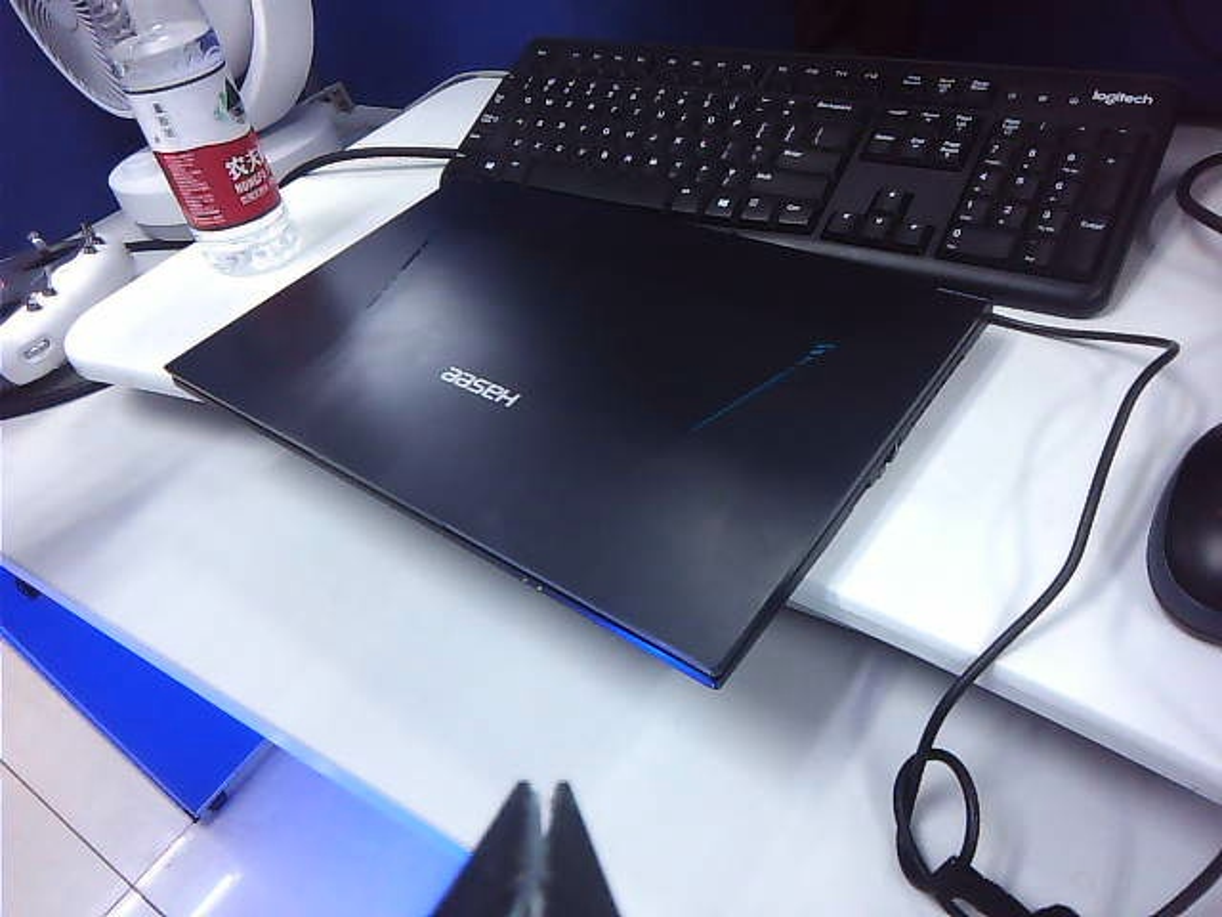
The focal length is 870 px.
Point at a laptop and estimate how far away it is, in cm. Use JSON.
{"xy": [642, 405], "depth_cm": 38.7}
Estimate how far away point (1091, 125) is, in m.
0.458
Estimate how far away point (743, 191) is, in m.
0.518
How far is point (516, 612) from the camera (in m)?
0.413
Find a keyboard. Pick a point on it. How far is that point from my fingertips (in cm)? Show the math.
Where the fingertips would meet: pixel (540, 793), depth ≈ 9.6 cm
Keyboard: pixel (990, 180), depth ≈ 46.3 cm
Forward = object depth - fingertip depth = 46.3 - 9.6 = 36.7 cm
Right of the fingertips ≈ 20.4 cm
Down from the fingertips ≈ -18.3 cm
Straight-line distance = √(forward² + right² + down²) = √(36.7² + 20.4² + (-18.3)²) = 45.8 cm
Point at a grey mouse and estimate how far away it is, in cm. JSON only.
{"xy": [1186, 533], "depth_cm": 29.4}
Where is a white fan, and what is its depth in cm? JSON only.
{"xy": [264, 37], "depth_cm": 69.3}
